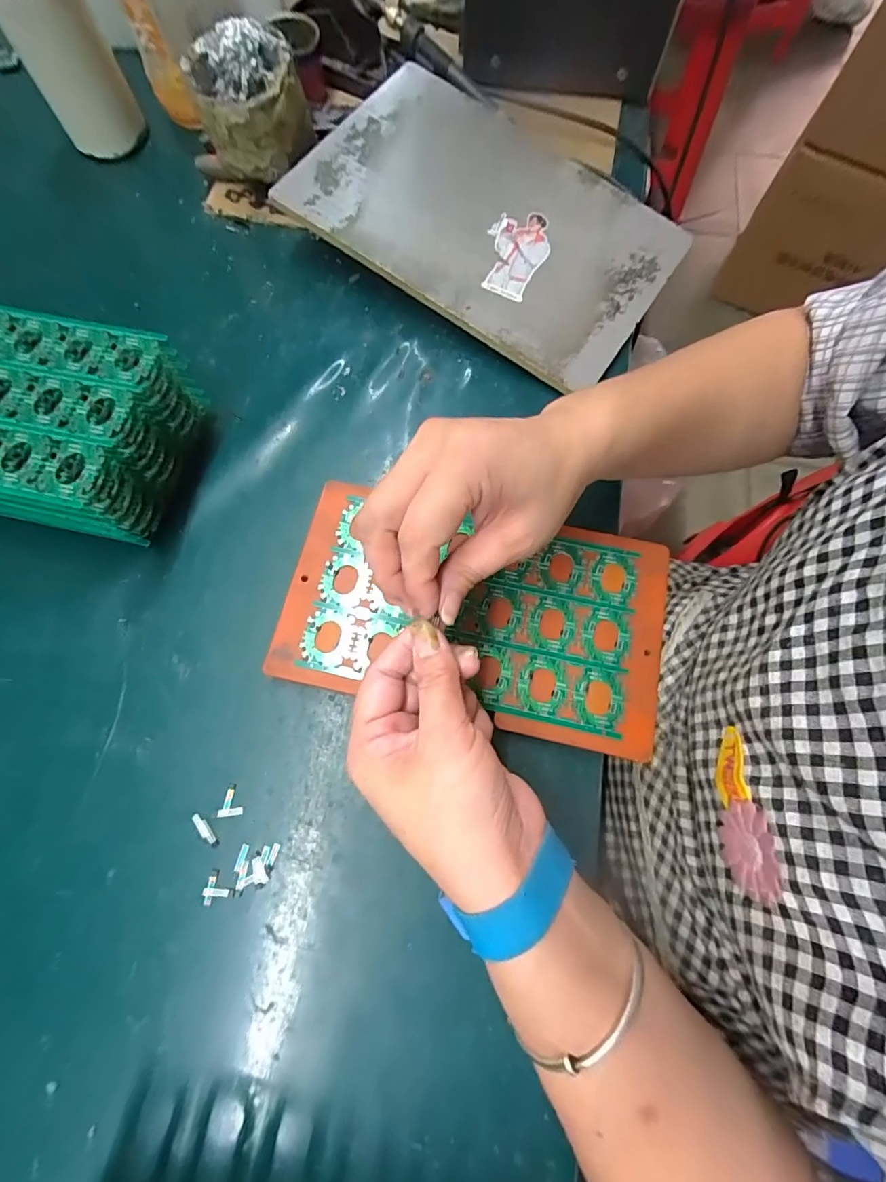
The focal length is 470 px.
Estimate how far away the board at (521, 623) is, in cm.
30.3
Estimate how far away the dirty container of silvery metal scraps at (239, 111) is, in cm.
39.3
